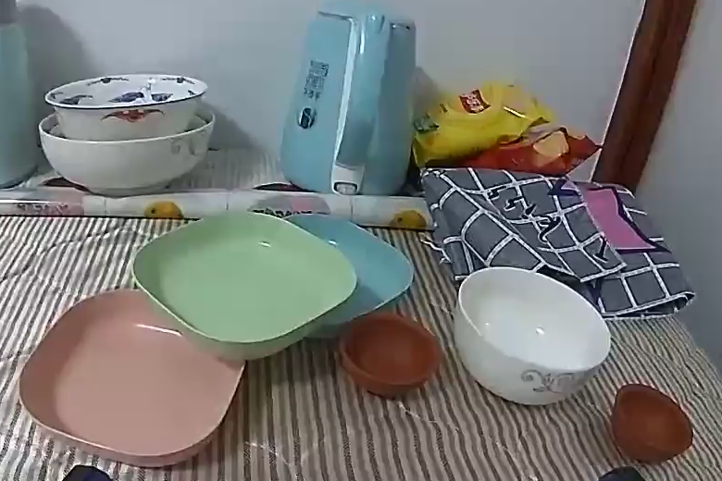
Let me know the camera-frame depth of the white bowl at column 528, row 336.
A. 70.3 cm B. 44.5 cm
B
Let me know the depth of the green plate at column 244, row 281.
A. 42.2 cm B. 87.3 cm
A
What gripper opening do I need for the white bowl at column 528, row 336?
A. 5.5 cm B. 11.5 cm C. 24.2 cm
B
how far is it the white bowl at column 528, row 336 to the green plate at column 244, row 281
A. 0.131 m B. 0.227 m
B
